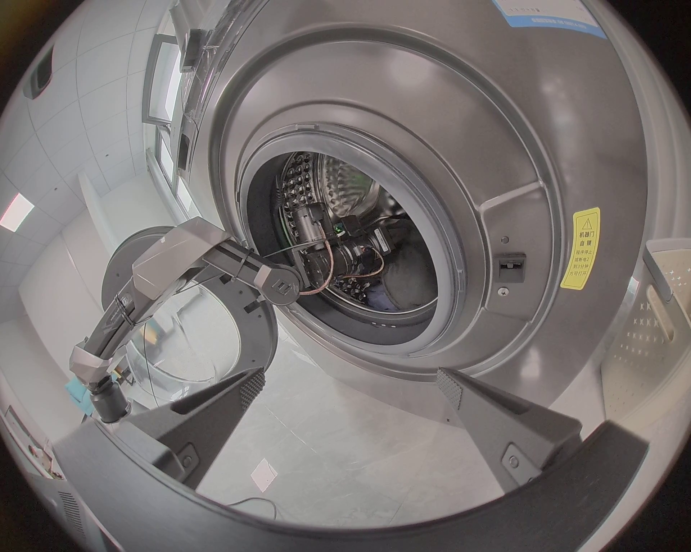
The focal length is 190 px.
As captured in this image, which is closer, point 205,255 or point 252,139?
point 252,139

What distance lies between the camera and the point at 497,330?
13.4cm

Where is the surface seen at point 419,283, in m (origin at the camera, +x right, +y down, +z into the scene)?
(0.127, 0.013, 0.314)

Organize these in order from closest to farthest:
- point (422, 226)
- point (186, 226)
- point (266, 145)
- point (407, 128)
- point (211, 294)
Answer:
point (407, 128)
point (422, 226)
point (266, 145)
point (186, 226)
point (211, 294)

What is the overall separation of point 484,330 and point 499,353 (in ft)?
0.124

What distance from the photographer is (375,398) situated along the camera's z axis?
49.2 centimetres

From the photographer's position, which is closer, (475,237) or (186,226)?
(475,237)

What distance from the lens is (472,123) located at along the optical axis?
0.221 feet

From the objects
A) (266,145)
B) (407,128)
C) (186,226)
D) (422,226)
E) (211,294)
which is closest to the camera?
(407,128)

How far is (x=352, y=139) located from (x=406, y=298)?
0.897ft

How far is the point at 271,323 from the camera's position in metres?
0.379

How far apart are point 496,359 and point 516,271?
4.35 inches

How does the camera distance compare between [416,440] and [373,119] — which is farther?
[416,440]

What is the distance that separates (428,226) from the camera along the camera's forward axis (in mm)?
118

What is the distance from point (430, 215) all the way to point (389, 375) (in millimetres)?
300

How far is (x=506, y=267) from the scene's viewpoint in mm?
104

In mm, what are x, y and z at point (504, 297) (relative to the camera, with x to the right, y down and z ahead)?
(119, 16, 114)

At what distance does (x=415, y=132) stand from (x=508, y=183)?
0.197ft

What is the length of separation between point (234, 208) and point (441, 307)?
1.042ft

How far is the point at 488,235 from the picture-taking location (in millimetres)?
101

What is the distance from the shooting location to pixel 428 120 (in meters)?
0.080

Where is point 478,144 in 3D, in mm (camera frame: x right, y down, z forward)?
(70, -70, 73)

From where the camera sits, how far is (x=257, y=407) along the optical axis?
616 mm
